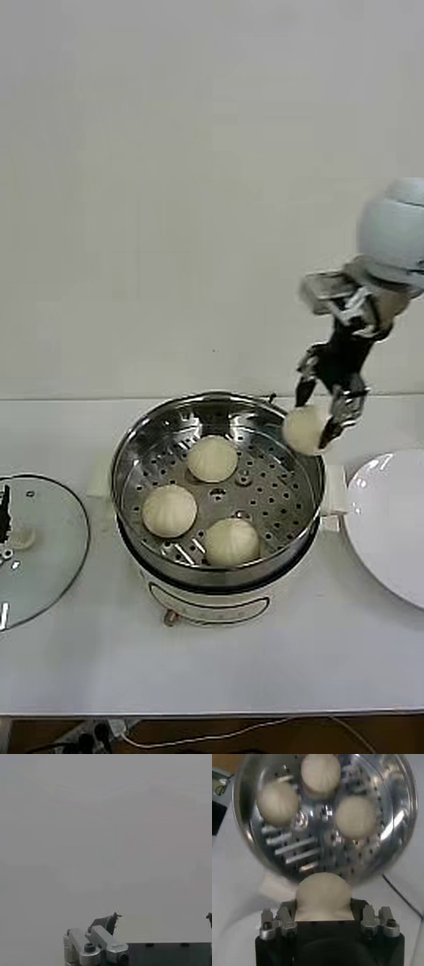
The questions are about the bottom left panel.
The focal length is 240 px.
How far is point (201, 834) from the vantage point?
2.052 feet

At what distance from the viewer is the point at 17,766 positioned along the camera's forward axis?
67.6 centimetres

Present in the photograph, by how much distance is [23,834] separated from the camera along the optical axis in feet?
2.190

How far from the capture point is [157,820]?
25.22 inches

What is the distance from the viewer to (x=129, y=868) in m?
0.640

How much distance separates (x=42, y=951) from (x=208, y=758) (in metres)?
0.679

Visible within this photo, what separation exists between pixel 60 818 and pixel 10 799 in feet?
0.434

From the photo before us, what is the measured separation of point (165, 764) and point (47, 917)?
510mm

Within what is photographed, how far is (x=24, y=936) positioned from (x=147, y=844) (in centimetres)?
39.4

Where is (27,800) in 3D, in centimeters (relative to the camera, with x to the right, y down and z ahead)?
(-19.5, -15.4, 67.1)

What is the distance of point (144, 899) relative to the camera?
2.066ft

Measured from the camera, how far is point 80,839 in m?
0.655

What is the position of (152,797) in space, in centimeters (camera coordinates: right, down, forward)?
(12.7, -16.7, 64.6)

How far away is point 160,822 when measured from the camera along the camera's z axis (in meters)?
0.640

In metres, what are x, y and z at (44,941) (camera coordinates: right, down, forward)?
(-0.152, 0.210, 0.655)

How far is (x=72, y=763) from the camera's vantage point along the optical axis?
26.20 inches

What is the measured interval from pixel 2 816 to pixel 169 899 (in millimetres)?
479

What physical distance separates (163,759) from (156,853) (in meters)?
0.258
